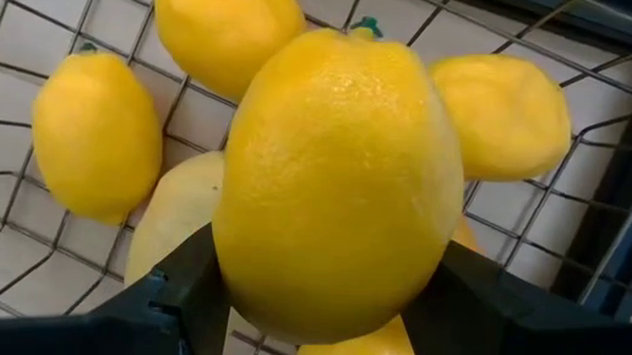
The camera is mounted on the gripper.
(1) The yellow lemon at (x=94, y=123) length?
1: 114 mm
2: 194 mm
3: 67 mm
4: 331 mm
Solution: 3: 67 mm
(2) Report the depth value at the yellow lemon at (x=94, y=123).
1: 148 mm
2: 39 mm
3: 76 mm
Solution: 1: 148 mm
